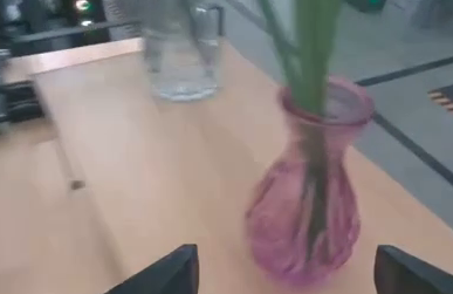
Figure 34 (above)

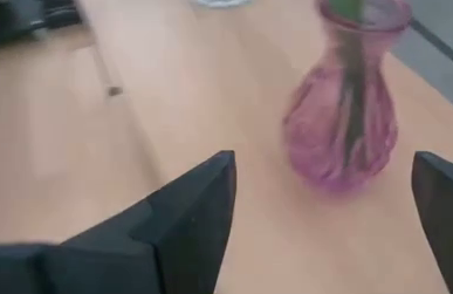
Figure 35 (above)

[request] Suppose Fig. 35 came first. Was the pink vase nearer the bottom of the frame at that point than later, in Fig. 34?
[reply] no
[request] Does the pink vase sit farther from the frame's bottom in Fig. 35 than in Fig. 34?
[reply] yes
